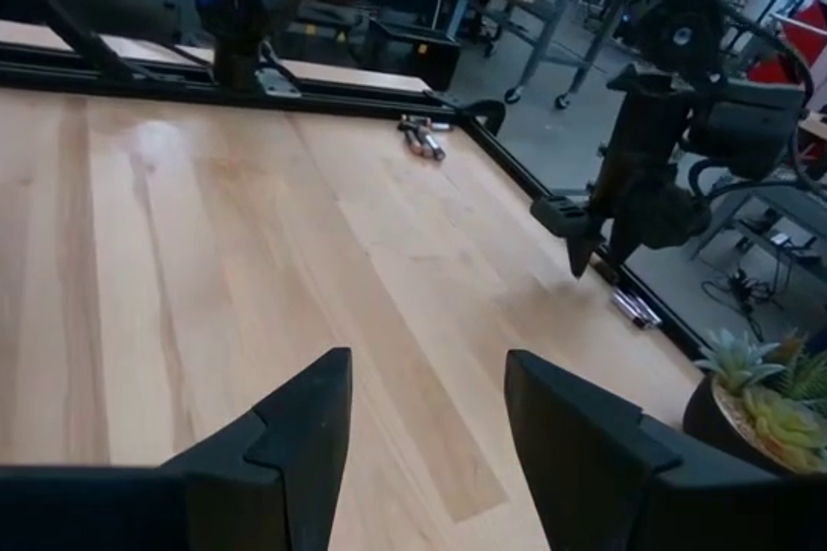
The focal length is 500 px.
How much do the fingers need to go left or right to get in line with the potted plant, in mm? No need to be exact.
right 281
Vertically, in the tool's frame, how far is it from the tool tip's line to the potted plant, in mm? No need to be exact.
down 165
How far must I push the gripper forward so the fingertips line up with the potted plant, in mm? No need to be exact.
211
